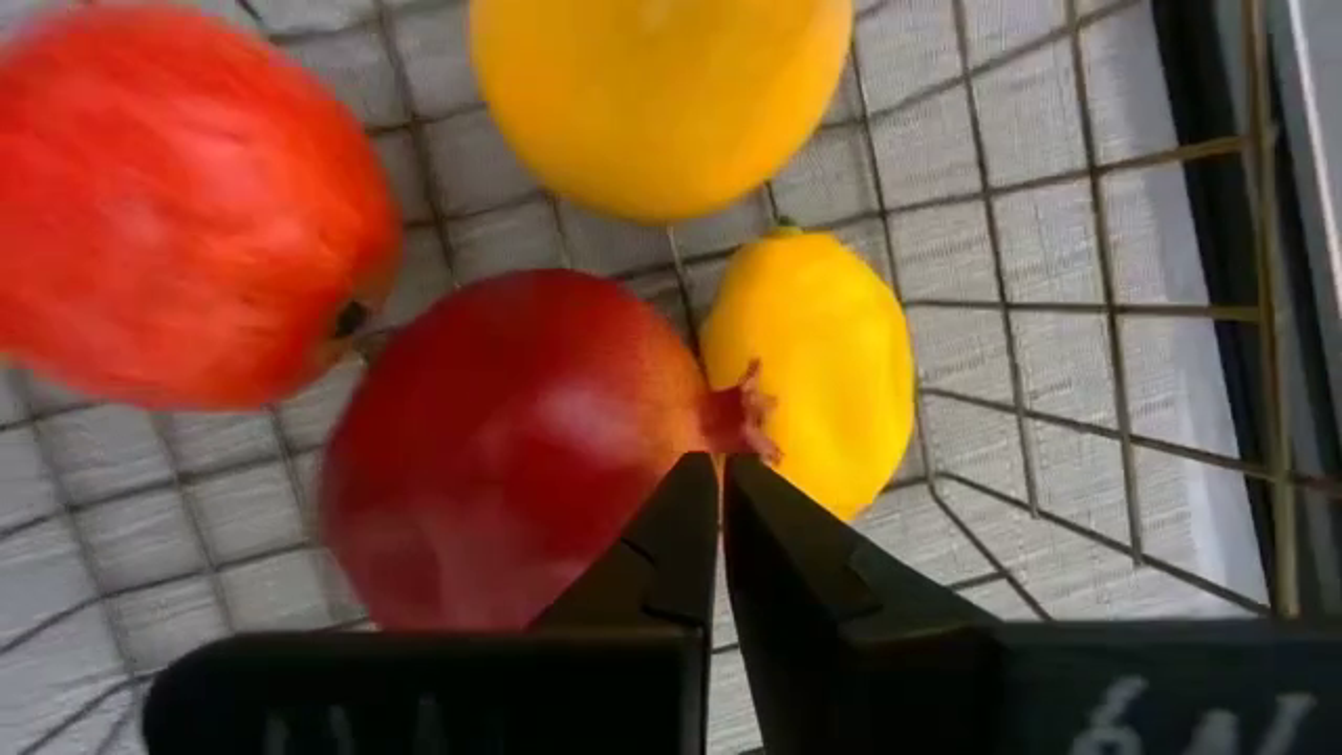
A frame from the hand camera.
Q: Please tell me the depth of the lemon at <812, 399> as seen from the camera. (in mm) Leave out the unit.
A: 158
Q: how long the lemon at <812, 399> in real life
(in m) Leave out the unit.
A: 0.065
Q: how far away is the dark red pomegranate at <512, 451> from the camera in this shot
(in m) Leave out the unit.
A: 0.126
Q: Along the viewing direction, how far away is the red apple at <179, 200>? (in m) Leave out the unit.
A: 0.115
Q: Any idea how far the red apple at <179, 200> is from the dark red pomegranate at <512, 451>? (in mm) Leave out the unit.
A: 71
